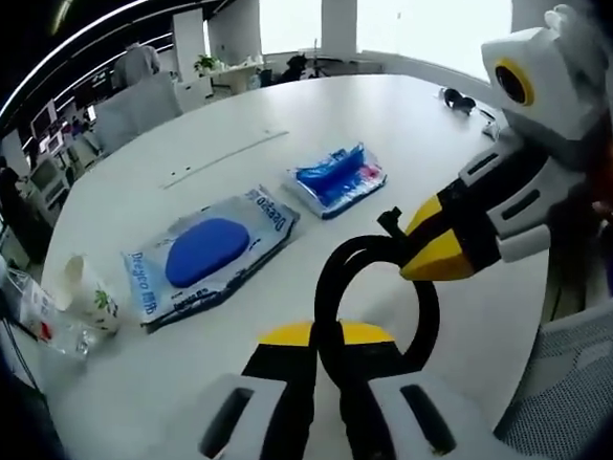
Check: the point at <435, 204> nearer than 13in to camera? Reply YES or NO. YES
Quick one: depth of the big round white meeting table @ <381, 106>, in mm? 608
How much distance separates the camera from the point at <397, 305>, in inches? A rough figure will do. 7
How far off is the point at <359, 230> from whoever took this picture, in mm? 257
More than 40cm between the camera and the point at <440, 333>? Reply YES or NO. NO
